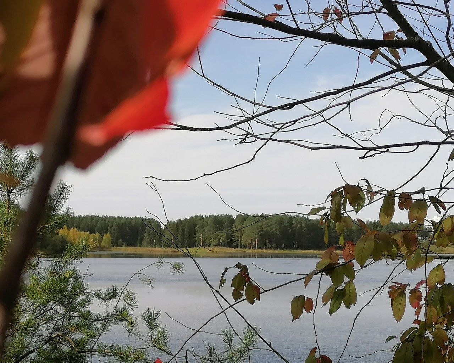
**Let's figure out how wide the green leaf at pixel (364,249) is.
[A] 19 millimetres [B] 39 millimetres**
B

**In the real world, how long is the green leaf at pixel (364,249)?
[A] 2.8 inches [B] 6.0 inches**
A

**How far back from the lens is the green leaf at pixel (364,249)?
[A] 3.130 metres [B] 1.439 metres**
B

